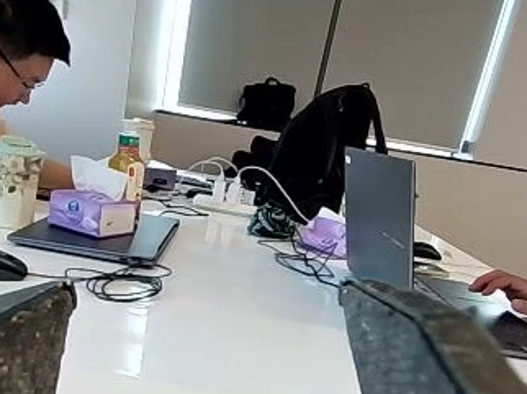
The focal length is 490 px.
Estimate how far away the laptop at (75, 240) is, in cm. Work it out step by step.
Actual size ≈ 27.5 cm
Endpoints: (10, 240), (171, 240)
Apparent size = 171 − 10 = 161 px
Depth = focal length × actual size / apparent size = 490 × 27.5 / 161 = 83.7 cm
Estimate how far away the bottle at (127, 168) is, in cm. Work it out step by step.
Actual size ≈ 14.2 cm
Endpoints: (120, 135), (136, 208)
Apparent size = √((136 − 120)² + (208 − 135)²) = 75 px
Depth = focal length × actual size / apparent size = 490 × 14.2 / 75 = 92.8 cm
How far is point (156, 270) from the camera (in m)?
0.770
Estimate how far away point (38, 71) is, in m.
1.045
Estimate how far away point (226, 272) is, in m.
0.820
